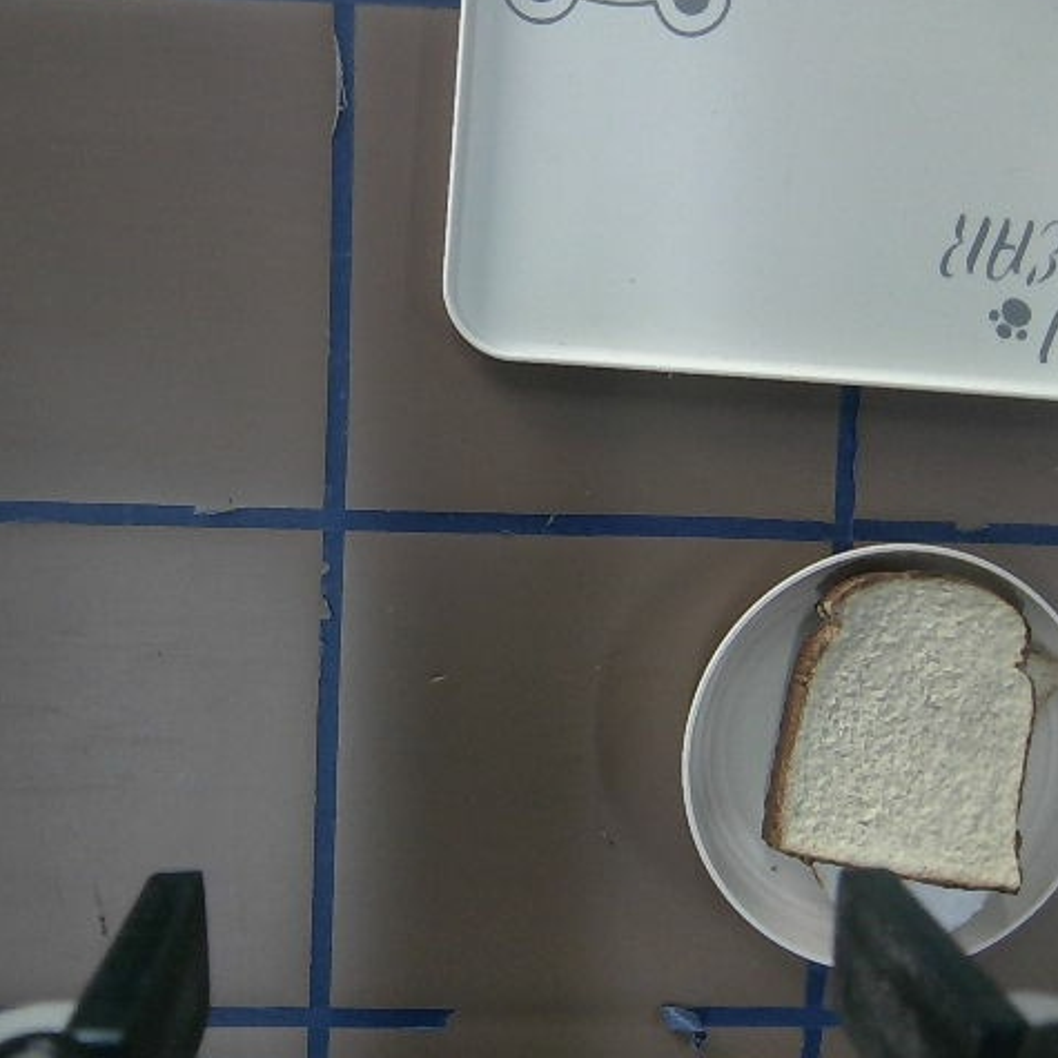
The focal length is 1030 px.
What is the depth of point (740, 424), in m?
0.461
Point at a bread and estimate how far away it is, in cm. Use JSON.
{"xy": [907, 718], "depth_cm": 45.7}
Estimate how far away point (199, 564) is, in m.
0.456
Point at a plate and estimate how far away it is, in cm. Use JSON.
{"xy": [733, 718], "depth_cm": 46.2}
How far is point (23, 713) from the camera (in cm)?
45.9
